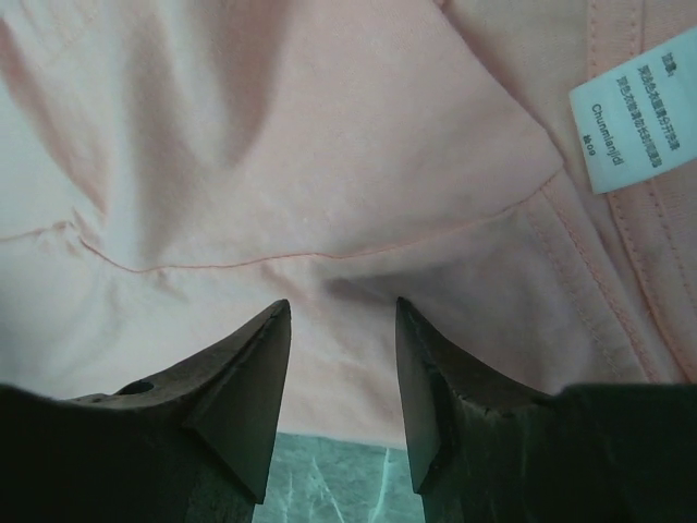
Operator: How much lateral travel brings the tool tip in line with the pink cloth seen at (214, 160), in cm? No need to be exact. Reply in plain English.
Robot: The TCP must translate sideways to align with the pink cloth, by 5 centimetres to the left.
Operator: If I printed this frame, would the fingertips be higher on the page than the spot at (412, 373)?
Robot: Yes.
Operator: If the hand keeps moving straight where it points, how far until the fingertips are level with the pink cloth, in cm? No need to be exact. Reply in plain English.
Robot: Only counting the approach direction, the pink cloth is forward of the fingertip plane by 5 centimetres.
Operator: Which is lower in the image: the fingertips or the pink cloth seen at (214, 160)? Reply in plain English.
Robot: The fingertips are lower in the image.
